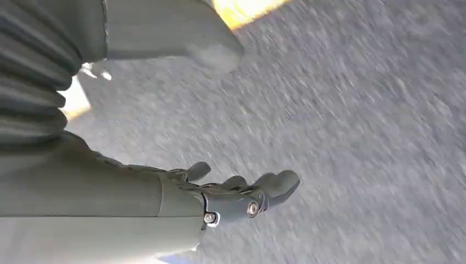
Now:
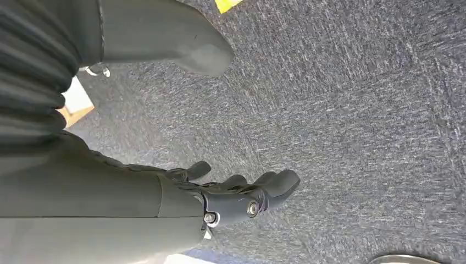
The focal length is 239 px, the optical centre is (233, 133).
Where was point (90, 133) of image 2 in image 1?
[84, 133]
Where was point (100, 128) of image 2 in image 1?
[95, 129]
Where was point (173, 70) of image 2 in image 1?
[174, 80]
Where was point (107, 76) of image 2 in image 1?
[108, 79]
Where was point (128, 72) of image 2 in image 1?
[128, 77]
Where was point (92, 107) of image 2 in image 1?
[88, 108]
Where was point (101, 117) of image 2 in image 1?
[96, 118]
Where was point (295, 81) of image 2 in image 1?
[292, 103]
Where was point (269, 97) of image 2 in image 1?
[265, 116]
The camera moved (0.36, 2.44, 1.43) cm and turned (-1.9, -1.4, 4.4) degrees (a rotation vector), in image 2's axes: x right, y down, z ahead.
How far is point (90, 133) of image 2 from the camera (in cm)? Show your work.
Match in image 1: (84, 133)
Lens distortion: small
Corrected for the turn = (84, 133) rotated by (1.9, 1.4, -4.4) degrees = (92, 136)
Parallax in y = 136 - 133 = 3 px, too small to triangulate
Depth ~ 174.7 cm
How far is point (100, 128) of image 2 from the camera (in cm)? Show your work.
Match in image 1: (95, 129)
Lens distortion: small
Corrected for the turn = (95, 129) rotated by (1.9, 1.4, -4.4) degrees = (102, 131)
Parallax in y = 131 - 128 = 3 px, too small to triangulate
Depth ~ 159.7 cm
